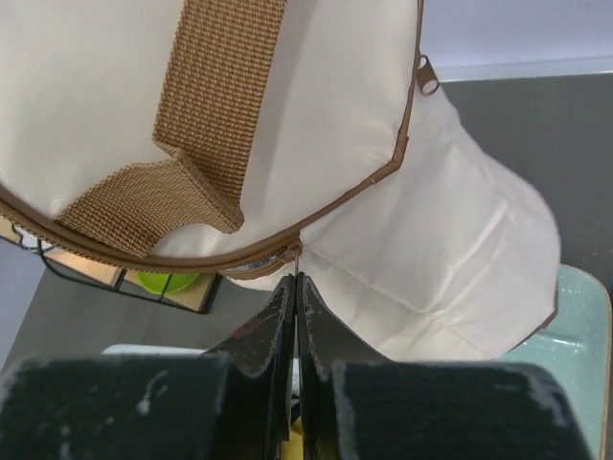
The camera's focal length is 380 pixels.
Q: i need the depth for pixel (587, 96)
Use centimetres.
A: Approx. 42.4 centimetres
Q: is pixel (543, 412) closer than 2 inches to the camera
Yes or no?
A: Yes
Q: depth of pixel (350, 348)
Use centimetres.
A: Approx. 8.0 centimetres
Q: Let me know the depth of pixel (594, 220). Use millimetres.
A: Approx. 379 millimetres
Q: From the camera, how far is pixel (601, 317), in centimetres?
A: Approx. 33.1 centimetres
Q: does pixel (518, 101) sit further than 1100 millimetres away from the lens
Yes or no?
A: No
